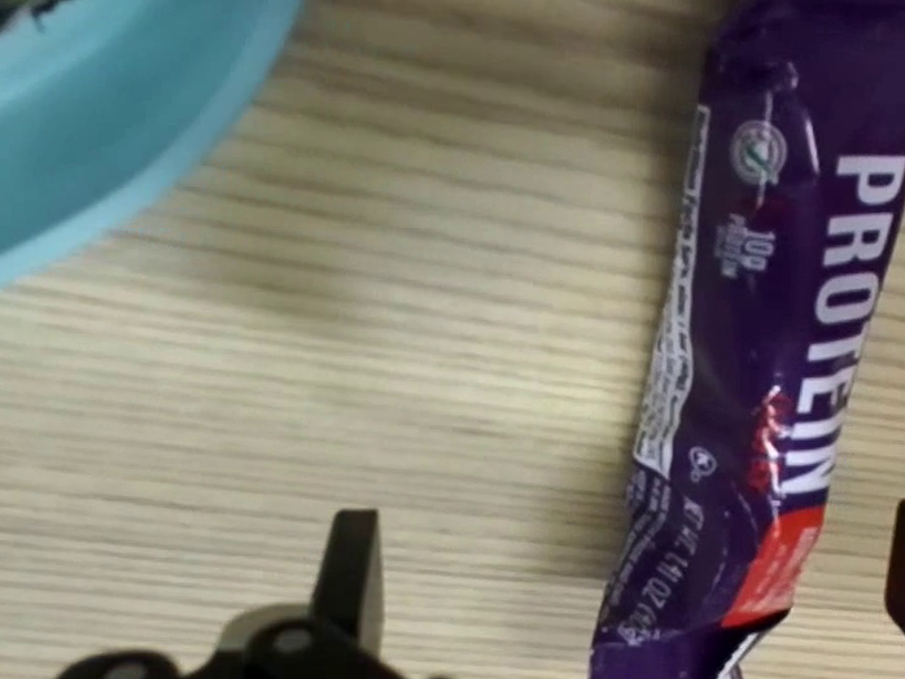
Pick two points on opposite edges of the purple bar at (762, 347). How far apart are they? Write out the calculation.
Actual size ≈ 3.4 cm
Edge pixels: (661, 317), (854, 374)
Size in pixels = √((854 − 661)² + (374 − 317)²) = 201 px
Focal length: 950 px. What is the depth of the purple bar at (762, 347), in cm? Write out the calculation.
Distance = focal length × actual size / size in pixels = 950 × 3.4 / 201 = 16.1 cm
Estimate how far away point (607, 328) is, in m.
0.18
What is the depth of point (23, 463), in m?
0.18
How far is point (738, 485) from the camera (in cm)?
17.0
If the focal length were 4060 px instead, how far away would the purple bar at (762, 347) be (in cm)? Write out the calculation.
Distance = focal length × actual size / size in pixels = 4060 × 3.4 / 201 = 68.7 cm
